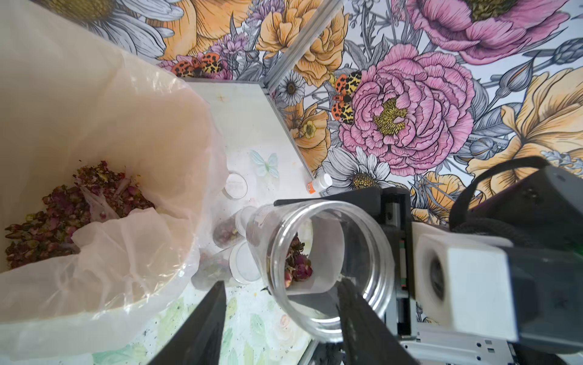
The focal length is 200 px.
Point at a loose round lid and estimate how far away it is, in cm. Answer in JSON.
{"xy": [234, 186], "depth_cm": 51.9}
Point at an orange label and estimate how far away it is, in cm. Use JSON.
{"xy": [311, 188], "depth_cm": 70.7}
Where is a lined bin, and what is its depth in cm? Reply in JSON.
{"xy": [132, 142], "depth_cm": 27.9}
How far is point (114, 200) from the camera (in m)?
0.320
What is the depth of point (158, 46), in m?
0.474
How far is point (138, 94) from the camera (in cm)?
22.2
